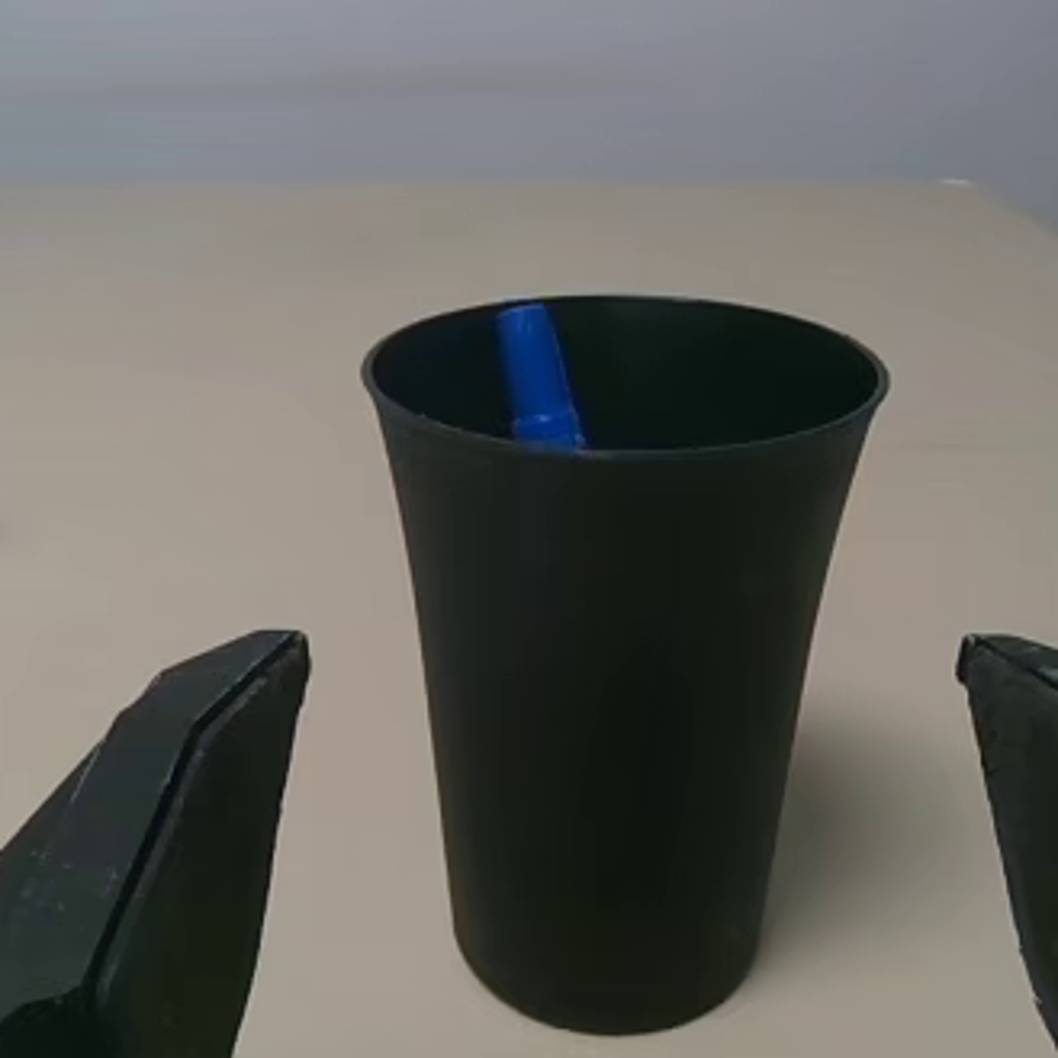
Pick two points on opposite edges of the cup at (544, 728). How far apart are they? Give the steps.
Actual size ≈ 12.8 cm
Edges: (486, 981), (644, 298)
Size in pixels = √((644 − 486)² + (981 − 298)²) = 701 px
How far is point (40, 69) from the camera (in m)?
1.359
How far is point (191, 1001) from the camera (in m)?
0.092
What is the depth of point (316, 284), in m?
0.725
